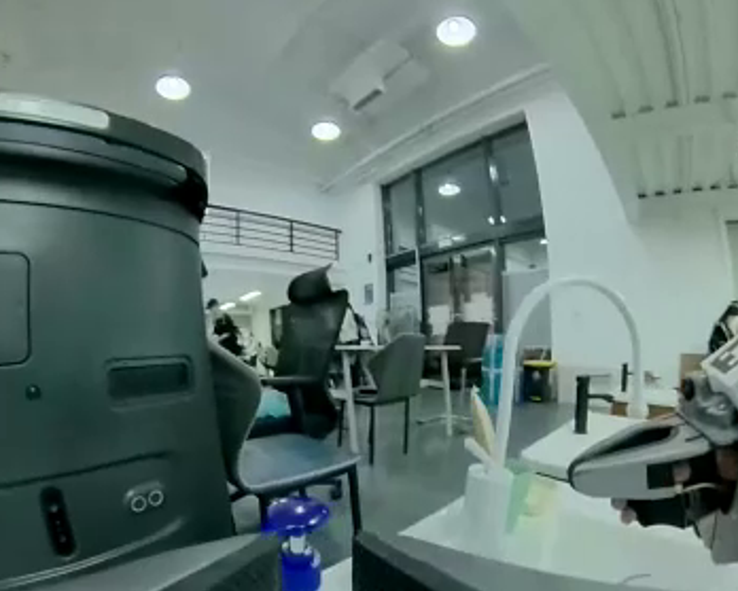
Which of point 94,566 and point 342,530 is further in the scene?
point 342,530

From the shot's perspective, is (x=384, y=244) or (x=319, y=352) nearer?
(x=319, y=352)

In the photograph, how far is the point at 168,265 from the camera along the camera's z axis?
0.41m

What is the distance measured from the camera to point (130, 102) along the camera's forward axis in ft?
13.71

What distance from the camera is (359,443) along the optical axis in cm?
209.4

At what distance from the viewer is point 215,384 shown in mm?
573

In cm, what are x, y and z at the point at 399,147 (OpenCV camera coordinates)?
(62.0, -283.3, 615.4)

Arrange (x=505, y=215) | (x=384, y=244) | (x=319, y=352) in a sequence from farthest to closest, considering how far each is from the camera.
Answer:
1. (x=384, y=244)
2. (x=505, y=215)
3. (x=319, y=352)

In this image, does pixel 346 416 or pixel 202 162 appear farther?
pixel 346 416

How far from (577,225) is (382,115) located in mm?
3858

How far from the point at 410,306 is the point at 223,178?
4.36 metres

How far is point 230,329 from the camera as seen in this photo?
15.087 ft

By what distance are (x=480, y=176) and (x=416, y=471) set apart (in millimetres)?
5303

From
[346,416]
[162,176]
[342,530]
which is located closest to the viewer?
[162,176]

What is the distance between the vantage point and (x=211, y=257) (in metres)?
5.46

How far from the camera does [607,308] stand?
3.94m

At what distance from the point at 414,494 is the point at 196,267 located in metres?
1.53

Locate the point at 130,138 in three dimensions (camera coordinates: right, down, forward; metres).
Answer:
(-0.268, -0.203, 0.313)

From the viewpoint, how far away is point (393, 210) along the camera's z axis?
6.96 m

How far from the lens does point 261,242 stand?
20.117 ft

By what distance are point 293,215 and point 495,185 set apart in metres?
3.85

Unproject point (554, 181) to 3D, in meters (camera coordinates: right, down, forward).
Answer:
(2.702, -1.748, 4.550)

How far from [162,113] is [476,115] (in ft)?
16.99
